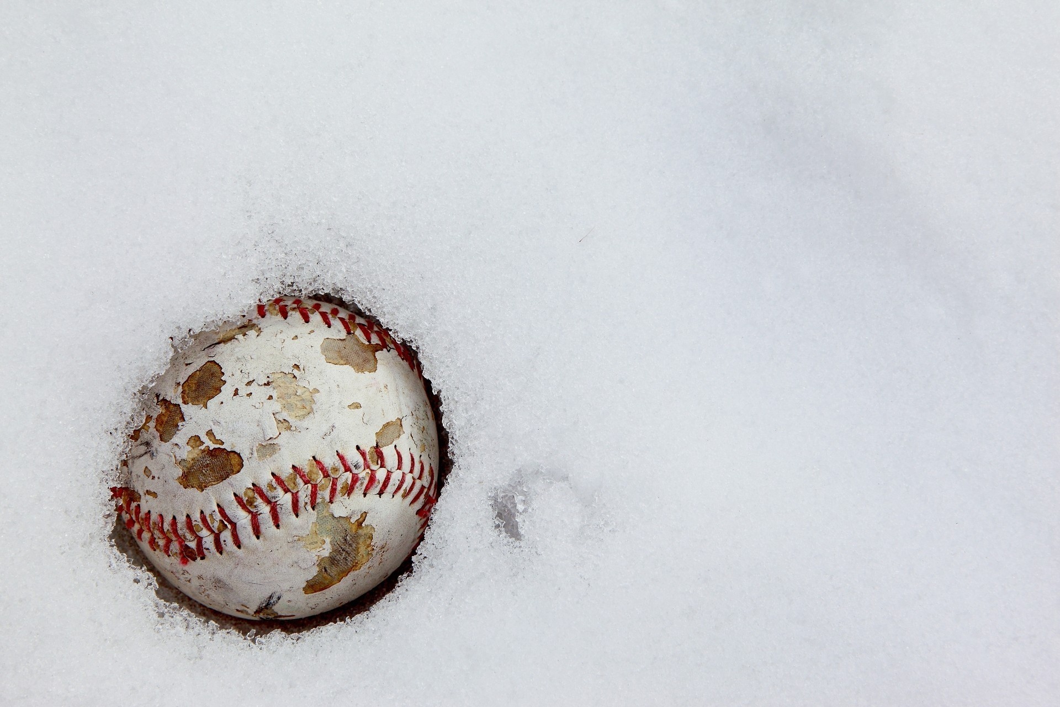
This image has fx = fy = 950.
What's the camera depth reading for the baseball at [283, 463]? Roughly is fine.
=> roughly 21 cm
Can I get the width of the baseball at [283, 463]? Roughly is fine.
=> roughly 7 cm
